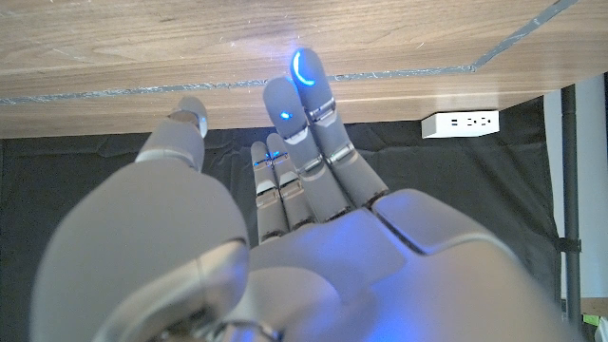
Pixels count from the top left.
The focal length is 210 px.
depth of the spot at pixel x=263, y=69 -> 0.283 m.
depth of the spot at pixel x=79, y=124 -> 0.508 m.
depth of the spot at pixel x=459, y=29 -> 0.217 m.
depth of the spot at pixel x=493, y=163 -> 0.516 m.
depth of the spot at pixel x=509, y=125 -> 0.506 m.
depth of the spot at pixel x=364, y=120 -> 0.539 m.
